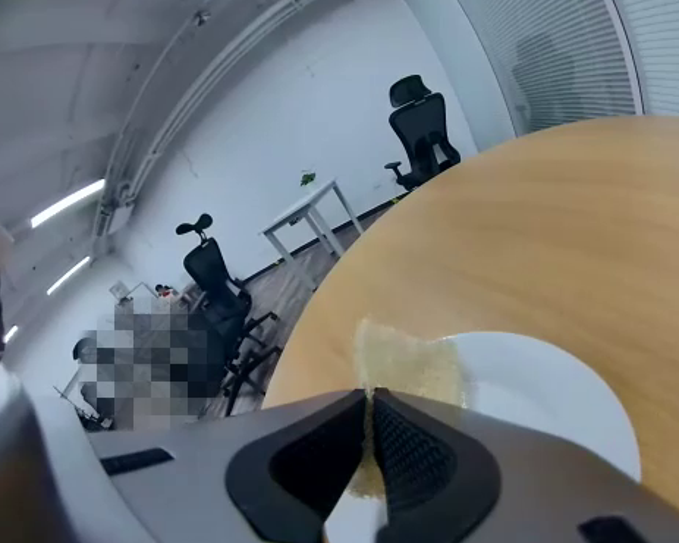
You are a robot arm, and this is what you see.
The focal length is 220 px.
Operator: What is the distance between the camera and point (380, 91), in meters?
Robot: 2.19
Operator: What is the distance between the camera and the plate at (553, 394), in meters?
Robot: 0.07
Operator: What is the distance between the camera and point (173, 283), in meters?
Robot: 4.67
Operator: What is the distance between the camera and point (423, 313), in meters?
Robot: 0.18
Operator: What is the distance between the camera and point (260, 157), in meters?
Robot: 2.97
